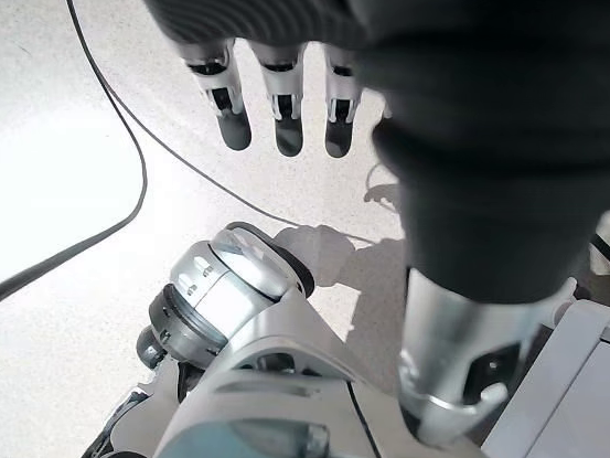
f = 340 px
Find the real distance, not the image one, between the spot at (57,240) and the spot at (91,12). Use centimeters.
It's about 36.7cm.

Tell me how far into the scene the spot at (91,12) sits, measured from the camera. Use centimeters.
57.0cm or so.

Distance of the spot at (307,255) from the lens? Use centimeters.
I'd estimate 63.2cm.

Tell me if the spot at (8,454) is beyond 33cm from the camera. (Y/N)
Y

